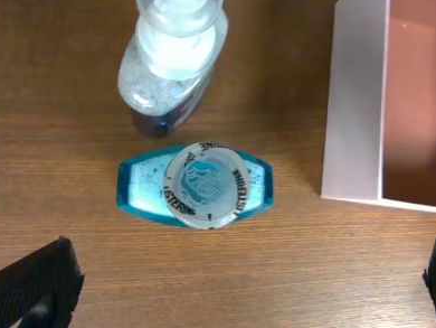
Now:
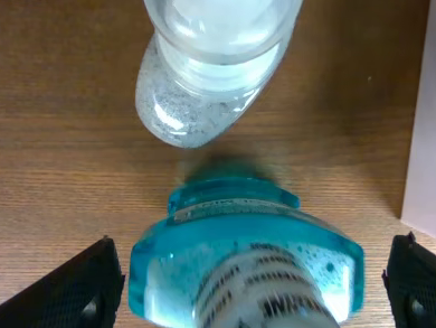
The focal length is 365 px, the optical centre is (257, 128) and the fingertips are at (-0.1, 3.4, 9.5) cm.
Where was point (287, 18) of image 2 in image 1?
[215, 14]
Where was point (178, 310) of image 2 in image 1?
[150, 196]
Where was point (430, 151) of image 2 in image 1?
[337, 137]
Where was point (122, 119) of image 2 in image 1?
[96, 119]
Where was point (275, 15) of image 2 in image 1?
[207, 12]
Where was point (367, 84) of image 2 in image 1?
[290, 93]
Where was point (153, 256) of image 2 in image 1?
[135, 164]
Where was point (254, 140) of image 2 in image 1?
[203, 134]
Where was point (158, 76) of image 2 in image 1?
[134, 65]
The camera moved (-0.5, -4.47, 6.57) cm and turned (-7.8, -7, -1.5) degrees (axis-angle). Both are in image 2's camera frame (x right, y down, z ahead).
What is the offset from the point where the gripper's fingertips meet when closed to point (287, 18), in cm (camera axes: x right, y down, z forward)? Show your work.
Same point in image 1: (215, 14)
Lens distortion: small
With the camera's turn undone = (215, 14) rotated by (7.8, 7, 1.5) degrees = (263, -43)
Parallax in y = -43 - 18 = -61 px
Pixels from centre = -43 - 128 = -171 px
Depth = (focal length × move down - pixels from centre × move ahead) / parallax = (365 × (-4.47) - (-171) × 6.57) / (-61) = (-1631.55 - (-1123.47)) / (-61) = -508.08 / (-61) = 8.3 cm
Right of the camera = (x - centre x) × depth / focal length = (287 - 257) × 8.3 / 365 = 0.7 cm
Down from the camera = (y - centre y) × depth / focal length = (18 - 128) × 8.3 / 365 = -2.5 cm
From the fingertips = (right, down, depth) - fingertips = (0.7, -2.5, 8.3) - (-0.1, 3.4, 9.5) = (0.8, -5.9, -1.2) cm
Is that point where the fingertips would close? no
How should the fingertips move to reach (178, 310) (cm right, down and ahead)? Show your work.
Same point in image 1: (150, 196)
Lens distortion: small
With the camera's turn undone = (150, 196) rotated by (7.8, 7, 1.5) degrees = (197, 142)
Parallax in y = 142 - 310 = -168 px
Pixels from centre = 142 - 128 = 14 px
Depth = (focal length × move down - pixels from centre × move ahead) / parallax = (365 × (-4.47) - 14 × 6.57) / (-168) = (-1631.55 - 91.98) / (-168) = -1723.53 / (-168) = 10.3 cm
Right of the camera = (x - centre x) × depth / focal length = (178 - 257) × 10.3 / 365 = -2.2 cm
Down from the camera = (y - centre y) × depth / focal length = (310 - 128) × 10.3 / 365 = 5.1 cm
From the fingertips = (right, down, depth) - fingertips = (-2.2, 5.1, 10.3) - (-0.1, 3.4, 9.5) = (-2.1, 1.7, 0.8) cm
Is that point where the fingertips would close? no
